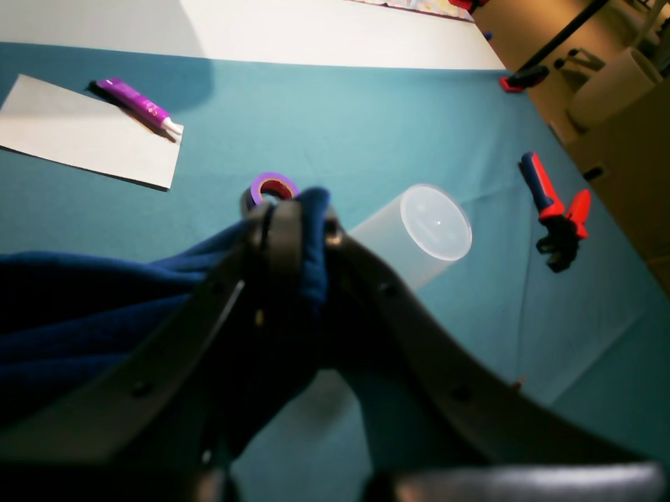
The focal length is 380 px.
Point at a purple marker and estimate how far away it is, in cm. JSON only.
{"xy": [114, 86], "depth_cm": 33.9}
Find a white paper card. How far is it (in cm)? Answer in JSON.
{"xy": [55, 124], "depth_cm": 31.1}
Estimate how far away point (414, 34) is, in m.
0.632
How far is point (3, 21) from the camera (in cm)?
33.1
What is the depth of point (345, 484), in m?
0.284
